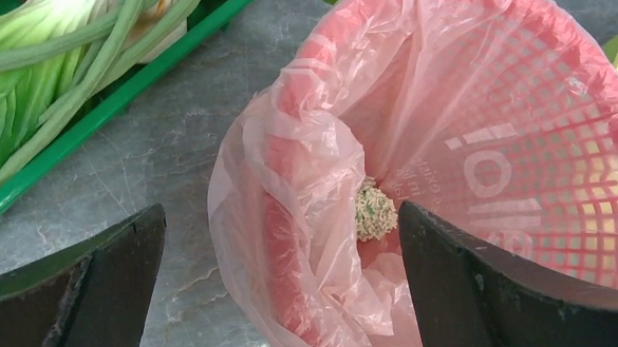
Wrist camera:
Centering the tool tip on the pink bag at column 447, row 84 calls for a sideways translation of 4.5 inches to the right.
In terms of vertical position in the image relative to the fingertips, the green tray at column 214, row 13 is further up.
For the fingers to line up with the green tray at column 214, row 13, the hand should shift 2.1 inches to the left.
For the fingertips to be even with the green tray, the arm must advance 9.0 inches.
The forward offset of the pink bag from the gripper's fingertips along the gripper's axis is 5.6 inches.
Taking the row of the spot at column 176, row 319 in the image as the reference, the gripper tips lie above it.
